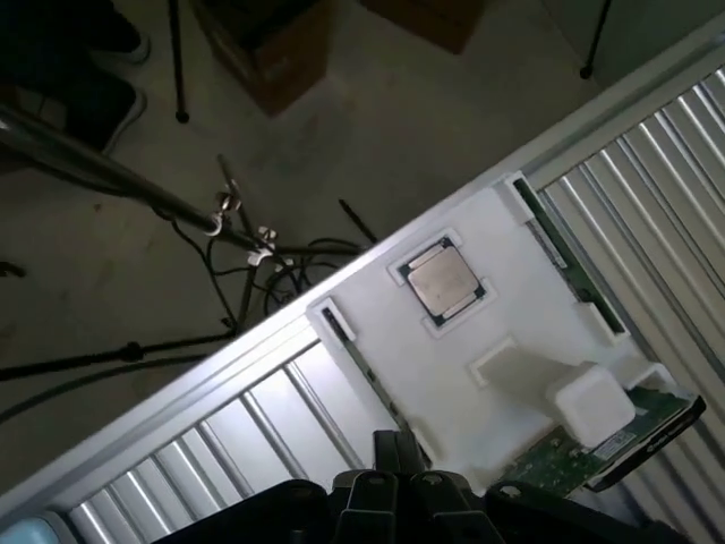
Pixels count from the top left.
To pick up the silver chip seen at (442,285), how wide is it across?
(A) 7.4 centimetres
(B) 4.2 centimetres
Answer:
B
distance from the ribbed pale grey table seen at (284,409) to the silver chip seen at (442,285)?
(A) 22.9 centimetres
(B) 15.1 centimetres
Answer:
B
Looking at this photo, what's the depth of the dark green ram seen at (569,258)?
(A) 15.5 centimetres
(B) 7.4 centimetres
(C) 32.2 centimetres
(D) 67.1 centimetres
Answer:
C
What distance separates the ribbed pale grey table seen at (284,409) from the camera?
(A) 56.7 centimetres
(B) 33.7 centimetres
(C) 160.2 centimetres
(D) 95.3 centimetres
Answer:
B
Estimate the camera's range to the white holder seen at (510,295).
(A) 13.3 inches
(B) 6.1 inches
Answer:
A
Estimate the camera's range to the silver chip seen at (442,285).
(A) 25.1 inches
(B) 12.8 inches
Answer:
B
